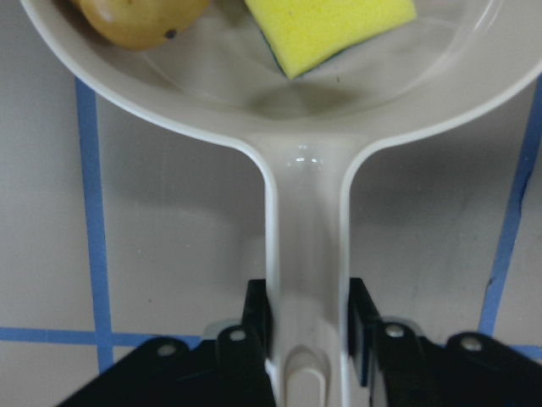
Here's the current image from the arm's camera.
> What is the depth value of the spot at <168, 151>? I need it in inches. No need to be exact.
8in
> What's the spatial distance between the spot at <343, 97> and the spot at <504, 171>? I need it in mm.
104mm
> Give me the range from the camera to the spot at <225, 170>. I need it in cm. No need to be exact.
22cm
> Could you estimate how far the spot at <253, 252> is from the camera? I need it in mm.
230mm
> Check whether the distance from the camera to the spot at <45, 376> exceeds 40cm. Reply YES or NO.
NO
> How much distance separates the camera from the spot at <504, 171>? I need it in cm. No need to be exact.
22cm
